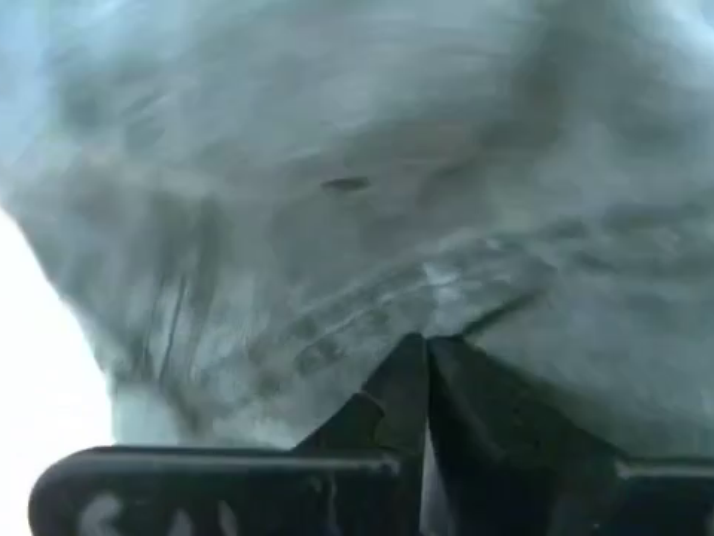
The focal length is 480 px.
Question: What's the camera's distance to the spot at column 506, row 37, in m?
Answer: Approximately 0.095 m

Question: What's the camera's distance to the spot at column 441, row 152, in m?
Answer: Approximately 0.101 m

Question: What's the camera's distance to the spot at column 647, row 249, in m?
Answer: Approximately 0.096 m

Question: What's the camera's distance to the spot at column 527, row 180, in m?
Answer: Approximately 0.099 m

Question: What's the camera's distance to the spot at column 185, row 364, in m?
Answer: Approximately 0.117 m

Question: What's the camera's distance to the spot at column 159, row 167, in m?
Answer: Approximately 0.116 m

Question: If you measured straight from the spot at column 506, row 37 to the spot at column 647, row 249 with a ruler, what would you get, in m?
Answer: Approximately 0.051 m

